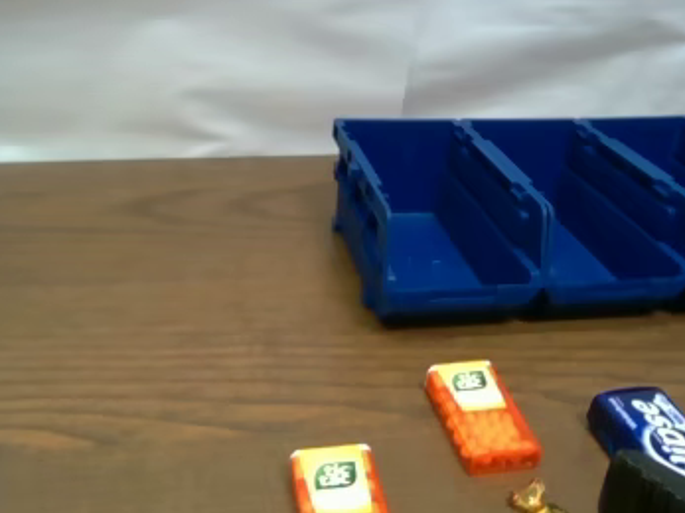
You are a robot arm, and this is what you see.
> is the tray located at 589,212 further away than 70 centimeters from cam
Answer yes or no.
no
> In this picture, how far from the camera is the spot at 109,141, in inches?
Maybe 23 inches.
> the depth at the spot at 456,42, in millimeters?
That's 604 millimeters.
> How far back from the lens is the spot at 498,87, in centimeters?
Approximately 63 centimeters.
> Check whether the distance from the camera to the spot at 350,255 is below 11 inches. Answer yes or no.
no
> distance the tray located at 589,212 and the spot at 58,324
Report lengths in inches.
About 15 inches.
